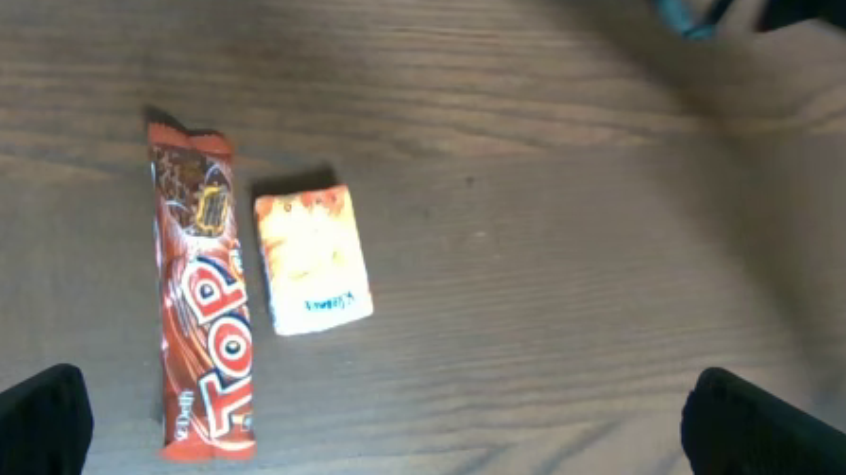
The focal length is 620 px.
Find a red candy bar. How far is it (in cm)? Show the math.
Pixel: (203, 299)
Edge pixels: (196, 135), (209, 458)
Size in the image = √((209 − 196)² + (458 − 135)²) = 323 px
Real size ≈ 17.3 cm
Depth = focal length × real size / size in the image = 620 × 17.3 / 323 = 33.2 cm
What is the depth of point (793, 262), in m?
0.459
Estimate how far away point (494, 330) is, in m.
0.383
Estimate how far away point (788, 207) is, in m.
0.470
